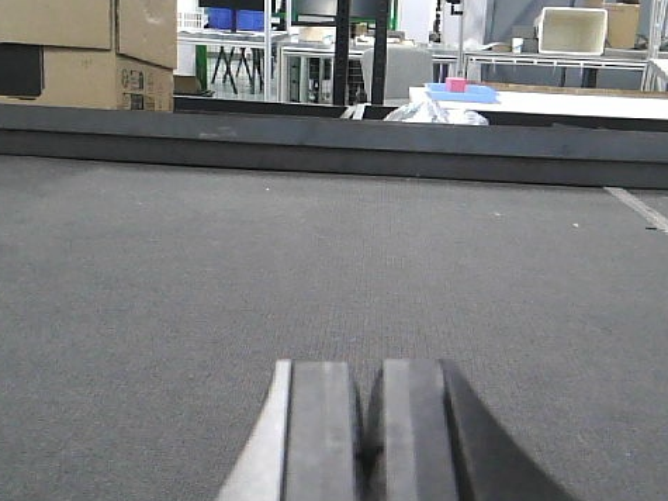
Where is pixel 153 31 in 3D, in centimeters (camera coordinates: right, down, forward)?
(-28.6, -34.9, 111.1)

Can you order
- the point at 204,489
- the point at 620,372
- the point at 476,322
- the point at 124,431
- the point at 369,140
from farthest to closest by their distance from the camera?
the point at 369,140 → the point at 476,322 → the point at 620,372 → the point at 124,431 → the point at 204,489

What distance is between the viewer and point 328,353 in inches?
19.23

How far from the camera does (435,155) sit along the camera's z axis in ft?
3.206

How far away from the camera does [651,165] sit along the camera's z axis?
0.959 m

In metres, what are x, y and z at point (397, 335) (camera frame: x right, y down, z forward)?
(0.047, 0.063, 0.517)

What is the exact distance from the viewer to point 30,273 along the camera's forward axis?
0.625m

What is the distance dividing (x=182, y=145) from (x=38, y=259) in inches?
15.45

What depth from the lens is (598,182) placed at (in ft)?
3.200

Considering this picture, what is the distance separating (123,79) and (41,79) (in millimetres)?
111

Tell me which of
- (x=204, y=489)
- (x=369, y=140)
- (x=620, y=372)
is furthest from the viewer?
(x=369, y=140)

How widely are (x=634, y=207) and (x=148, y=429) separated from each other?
70.1cm

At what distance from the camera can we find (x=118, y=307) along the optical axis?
0.561 metres

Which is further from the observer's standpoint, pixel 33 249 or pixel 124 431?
pixel 33 249

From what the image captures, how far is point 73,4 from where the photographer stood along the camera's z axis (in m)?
0.983

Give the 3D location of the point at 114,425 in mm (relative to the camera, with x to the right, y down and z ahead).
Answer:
(-124, 99, 406)

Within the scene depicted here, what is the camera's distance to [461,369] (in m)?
0.479

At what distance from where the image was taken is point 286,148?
996 mm

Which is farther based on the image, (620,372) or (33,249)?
(33,249)

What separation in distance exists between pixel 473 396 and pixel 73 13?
3.359ft

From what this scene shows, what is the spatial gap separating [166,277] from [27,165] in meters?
0.472

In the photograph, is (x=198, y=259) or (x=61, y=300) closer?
(x=61, y=300)

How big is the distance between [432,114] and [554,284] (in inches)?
43.12
